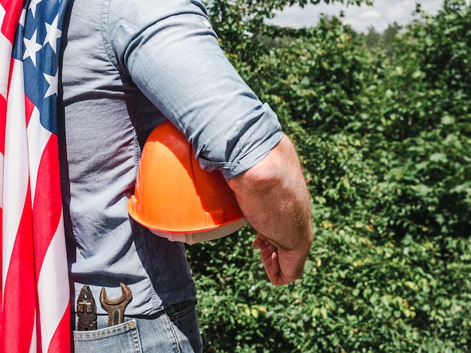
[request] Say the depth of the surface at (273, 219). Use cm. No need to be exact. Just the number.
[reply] 132
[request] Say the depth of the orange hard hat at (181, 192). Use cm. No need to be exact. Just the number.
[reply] 133
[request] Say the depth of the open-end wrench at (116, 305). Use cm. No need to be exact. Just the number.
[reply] 138
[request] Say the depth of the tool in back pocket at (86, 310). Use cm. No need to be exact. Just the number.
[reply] 139
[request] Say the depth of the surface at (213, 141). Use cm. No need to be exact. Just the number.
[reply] 123
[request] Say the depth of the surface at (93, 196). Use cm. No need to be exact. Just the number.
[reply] 138
